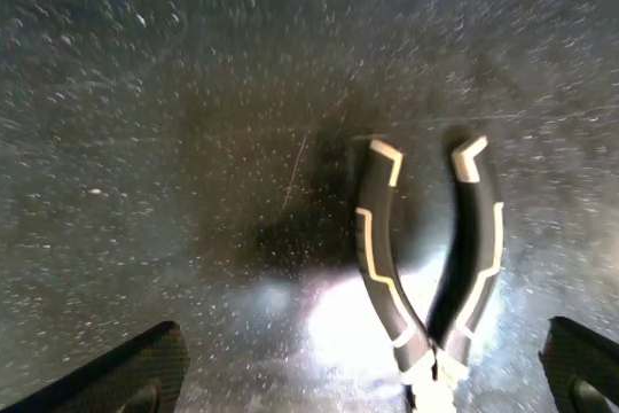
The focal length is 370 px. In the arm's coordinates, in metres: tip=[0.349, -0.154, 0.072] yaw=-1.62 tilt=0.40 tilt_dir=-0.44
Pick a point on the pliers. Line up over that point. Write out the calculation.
Pliers: at (377, 252)
Going straight down, the gripper lands at: (342, 278)
Gap right in the image ≈ 0.012 m
Gap up in the image ≈ 0.014 m
Image right, in the arm's axes = (cos(yaw), sin(yaw)) = (cos(-1.62), sin(-1.62)) = (-0.049, -0.999)
Image up, in the arm's axes = (-sin(yaw), cos(yaw)) = (0.999, -0.049)
Move = gap right × image right + gap up × image up = 0.012 × (-0.049, -0.999) + 0.014 × (0.999, -0.049) = (0.013, -0.013) m
Target = tip + move = (0.349, -0.154) + (0.013, -0.013) = (0.362, -0.167) m
Distance to move = √(0.013² + (-0.013)²) = 0.018 m
Lined up to begin with (within 0.02 m)? 0.018 < 0.02, so yes
